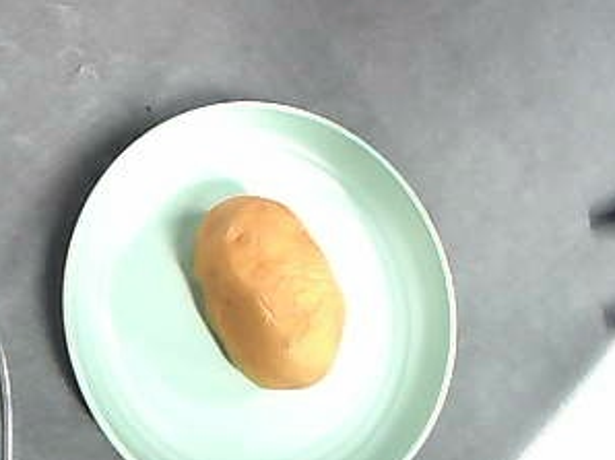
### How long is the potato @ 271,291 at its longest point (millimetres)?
About 94 millimetres.

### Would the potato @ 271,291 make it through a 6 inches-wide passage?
Yes

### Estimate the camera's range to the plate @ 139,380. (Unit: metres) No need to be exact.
It's roughly 0.44 metres from the lens.

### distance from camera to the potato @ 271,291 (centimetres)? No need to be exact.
Close to 41 centimetres.

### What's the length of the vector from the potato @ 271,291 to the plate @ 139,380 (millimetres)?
I get 78 millimetres.

